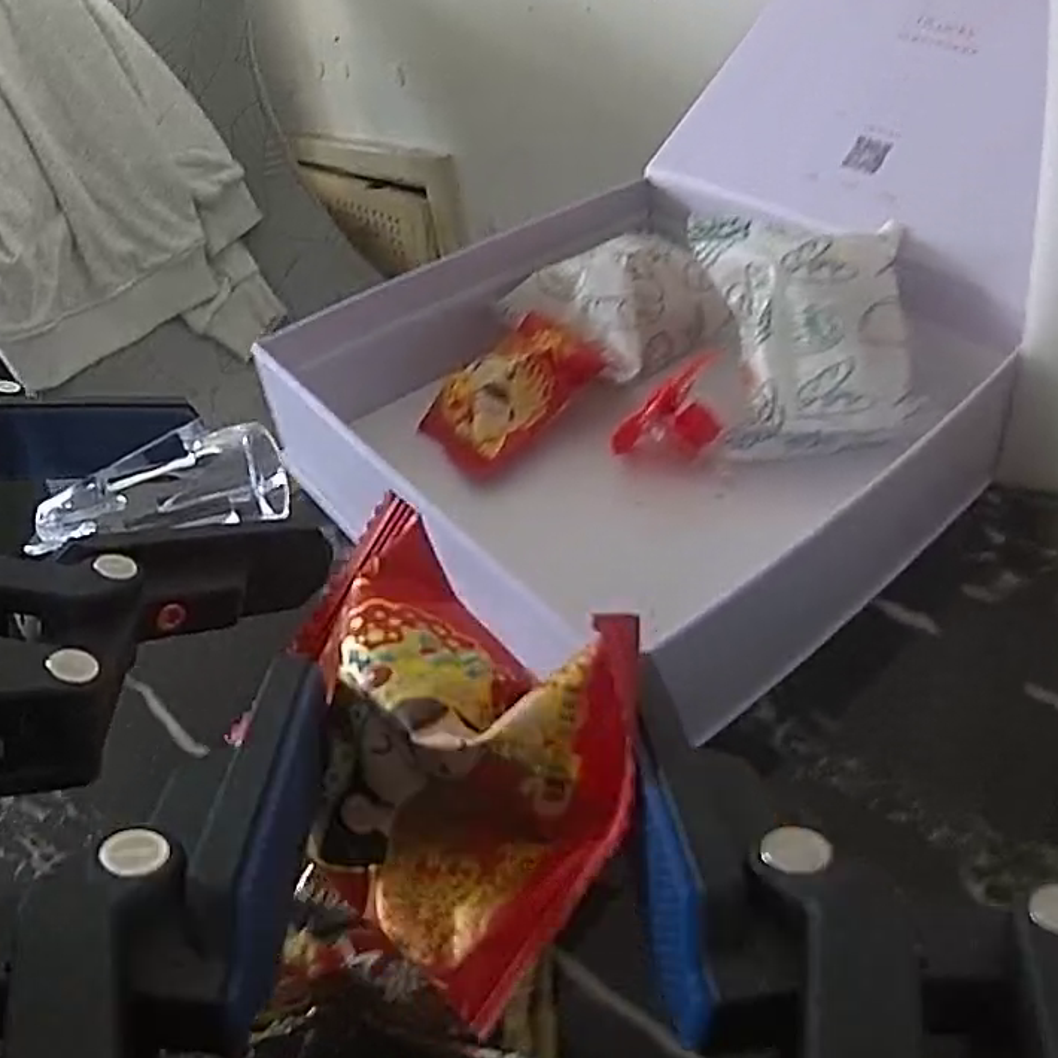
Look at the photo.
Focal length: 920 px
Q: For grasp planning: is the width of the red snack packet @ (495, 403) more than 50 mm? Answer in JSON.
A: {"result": false}
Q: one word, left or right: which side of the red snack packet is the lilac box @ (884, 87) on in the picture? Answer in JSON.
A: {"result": "right"}
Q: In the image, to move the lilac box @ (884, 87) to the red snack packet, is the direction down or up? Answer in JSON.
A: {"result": "down"}
